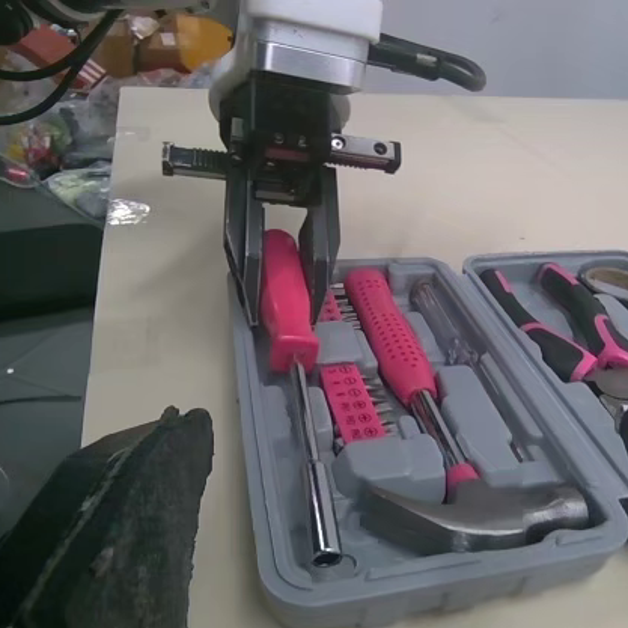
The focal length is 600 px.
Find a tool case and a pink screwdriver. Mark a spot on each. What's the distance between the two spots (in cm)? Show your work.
Tool case: pixel (503, 402), depth ≈ 24.6 cm
Pink screwdriver: pixel (402, 362), depth ≈ 25.2 cm
Difference in the image plane ≈ 4.5 cm
Depth difference = 25.2 - 24.6 = 0.6 cm
Distance = √(difference in the image plane² + depth difference²) = √(4.5² + 0.6²) = 4.5 cm
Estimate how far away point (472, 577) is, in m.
0.172
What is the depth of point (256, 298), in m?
0.254
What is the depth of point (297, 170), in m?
0.263
